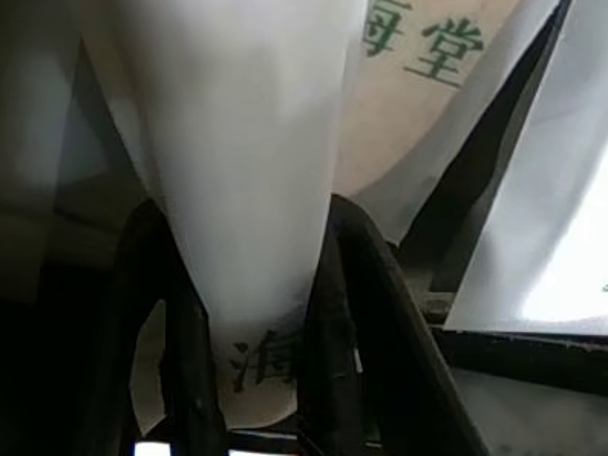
Question: How far from the point at column 304, row 184 is the point at column 320, row 112 in cm?
Answer: Somewhere around 0.8 cm.

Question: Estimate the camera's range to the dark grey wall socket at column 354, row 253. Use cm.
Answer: No dark grey wall socket in view, so I can't say.

Question: Give the depth of the long thin packet at column 225, row 9 relative to the camera. Use cm.
Answer: About 8.9 cm from the camera.

